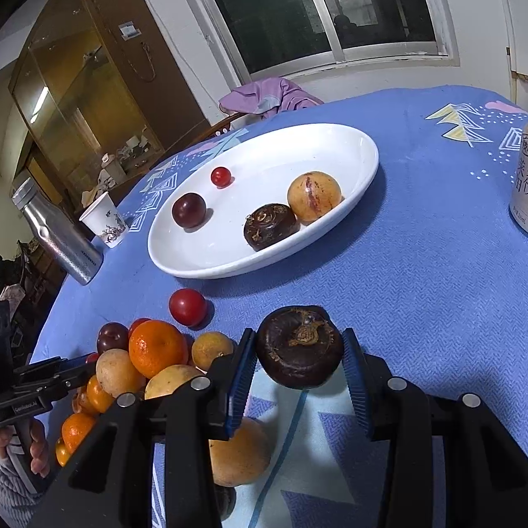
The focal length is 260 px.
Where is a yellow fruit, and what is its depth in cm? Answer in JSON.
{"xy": [313, 197], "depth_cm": 18.8}
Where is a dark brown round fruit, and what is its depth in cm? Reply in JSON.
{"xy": [299, 347], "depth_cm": 10.9}
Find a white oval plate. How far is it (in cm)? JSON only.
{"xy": [332, 145], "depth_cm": 27.6}
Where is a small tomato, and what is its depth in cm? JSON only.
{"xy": [220, 176], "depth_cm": 30.6}
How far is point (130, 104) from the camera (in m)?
0.790
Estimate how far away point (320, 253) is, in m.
0.201
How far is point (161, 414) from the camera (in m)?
0.064
